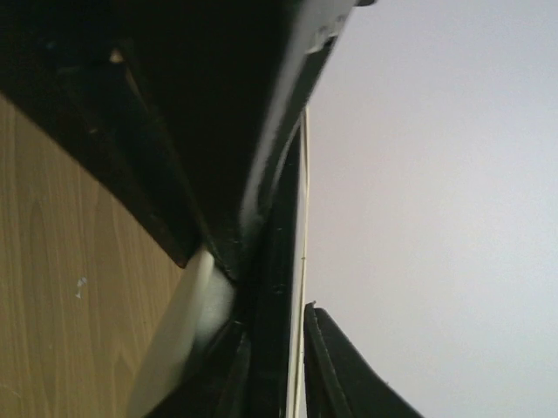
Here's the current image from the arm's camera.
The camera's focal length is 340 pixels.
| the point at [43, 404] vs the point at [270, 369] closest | point at [270, 369] |
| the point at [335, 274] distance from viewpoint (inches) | 20 |
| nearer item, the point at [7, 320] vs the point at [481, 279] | point at [7, 320] |
